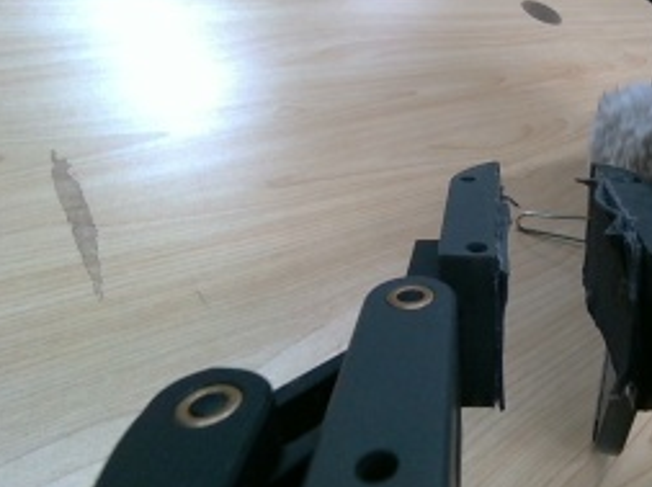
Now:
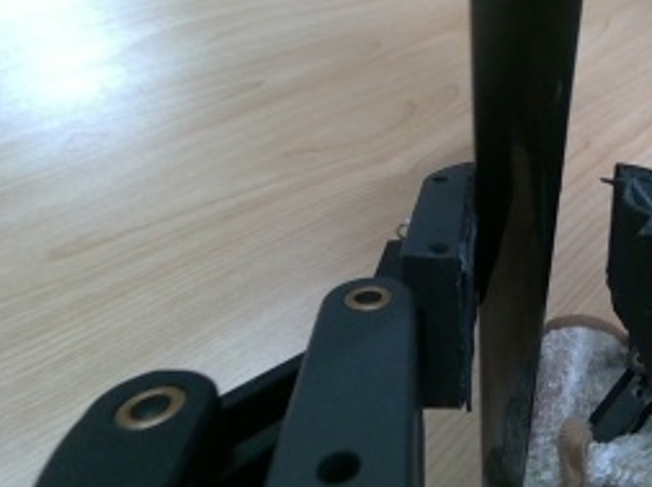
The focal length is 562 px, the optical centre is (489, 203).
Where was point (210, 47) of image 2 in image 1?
[377, 61]
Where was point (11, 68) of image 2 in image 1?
[242, 54]
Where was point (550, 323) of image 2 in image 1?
hidden
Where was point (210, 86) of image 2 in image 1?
[377, 88]
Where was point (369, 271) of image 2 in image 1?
hidden
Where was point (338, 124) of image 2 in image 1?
[472, 132]
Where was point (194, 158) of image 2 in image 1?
[366, 137]
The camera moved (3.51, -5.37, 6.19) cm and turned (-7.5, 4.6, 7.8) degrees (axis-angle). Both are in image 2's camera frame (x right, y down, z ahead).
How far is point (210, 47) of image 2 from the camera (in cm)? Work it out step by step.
Same point in image 1: (377, 61)
Lens distortion: small
Corrected for the turn = (377, 61) rotated by (7.5, -4.6, -7.8) degrees = (299, -3)
Disparity in x = 299 - 210 = 89 px
Pixels from centre = 299 - 489 = -190 px
Depth = (focal length * move right - pixels from centre * move ahead) / disparity = (562 * 3.51 - (-190) * 6.19) / 89 = (1972.62 - (-1176.1)) / 89 = 3148.72 / 89 = 35.4 cm
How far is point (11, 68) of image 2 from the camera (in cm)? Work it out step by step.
Same point in image 1: (242, 54)
Lens distortion: small
Corrected for the turn = (242, 54) rotated by (7.5, -4.6, -7.8) degrees = (149, 6)
Disparity in x = 149 - 11 = 138 px
Pixels from centre = 149 - 489 = -340 px
Depth = (focal length * move right - pixels from centre * move ahead) / disparity = (562 * 3.51 - (-340) * 6.19) / 138 = (1972.62 - (-2104.6)) / 138 = 4077.22 / 138 = 29.5 cm
